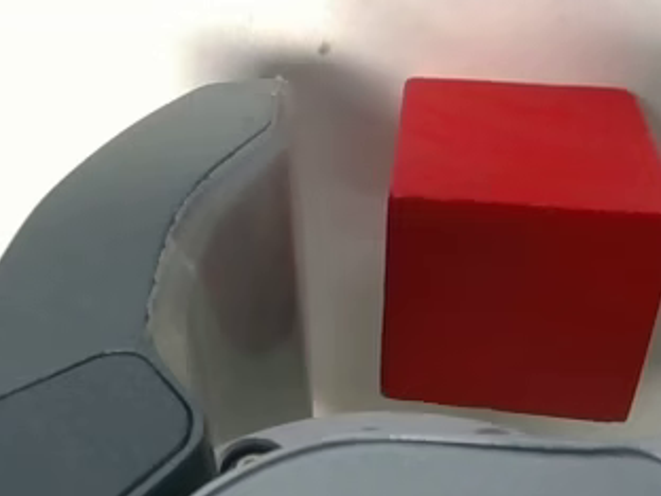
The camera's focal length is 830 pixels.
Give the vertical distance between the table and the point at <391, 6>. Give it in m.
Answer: Its height is 0.000 meters.
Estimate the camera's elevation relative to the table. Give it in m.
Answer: It's 0.140 meters up.
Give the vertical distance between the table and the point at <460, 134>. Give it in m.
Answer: Its height is 0.021 meters.
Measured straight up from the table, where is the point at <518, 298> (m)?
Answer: Its height is 0.043 meters.
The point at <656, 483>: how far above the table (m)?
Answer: It's 0.098 meters up.
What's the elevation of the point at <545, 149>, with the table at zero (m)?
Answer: Its height is 0.025 meters.
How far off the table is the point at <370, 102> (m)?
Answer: It's 0.000 meters up.
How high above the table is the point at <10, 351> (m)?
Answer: It's 0.086 meters up.
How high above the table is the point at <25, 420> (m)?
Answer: Its height is 0.093 meters.
